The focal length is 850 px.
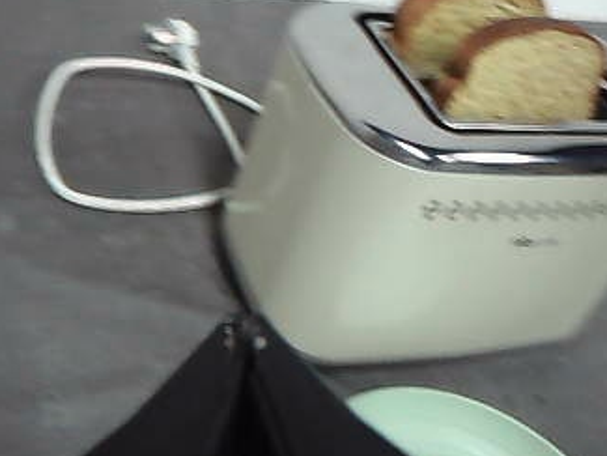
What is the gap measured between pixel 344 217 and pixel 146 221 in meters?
0.185

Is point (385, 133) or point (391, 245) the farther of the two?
point (391, 245)

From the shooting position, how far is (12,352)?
46.8 centimetres

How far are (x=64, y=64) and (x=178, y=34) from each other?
0.103m

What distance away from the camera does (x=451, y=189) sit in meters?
0.429

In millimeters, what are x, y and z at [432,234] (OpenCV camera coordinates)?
(67, 3, 450)

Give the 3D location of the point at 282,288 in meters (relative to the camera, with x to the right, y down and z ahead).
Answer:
(-0.012, 0.035, 0.497)

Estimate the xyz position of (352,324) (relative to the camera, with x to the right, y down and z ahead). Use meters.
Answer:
(0.028, 0.055, 0.494)

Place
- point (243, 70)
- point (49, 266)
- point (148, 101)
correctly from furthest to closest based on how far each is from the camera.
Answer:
point (243, 70), point (148, 101), point (49, 266)

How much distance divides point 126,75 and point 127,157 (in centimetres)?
11.0

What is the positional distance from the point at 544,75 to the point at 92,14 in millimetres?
453

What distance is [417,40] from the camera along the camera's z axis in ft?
1.574

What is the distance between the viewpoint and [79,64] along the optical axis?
2.214ft

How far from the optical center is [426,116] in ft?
1.442

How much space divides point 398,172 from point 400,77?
6.8 cm

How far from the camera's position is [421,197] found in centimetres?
42.9

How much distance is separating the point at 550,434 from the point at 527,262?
125mm

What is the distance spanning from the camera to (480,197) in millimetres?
439

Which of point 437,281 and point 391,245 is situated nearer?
point 391,245

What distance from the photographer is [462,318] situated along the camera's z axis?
0.518 meters

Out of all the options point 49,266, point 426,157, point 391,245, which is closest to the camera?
point 426,157

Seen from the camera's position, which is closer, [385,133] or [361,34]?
[385,133]

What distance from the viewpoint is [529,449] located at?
0.509 m
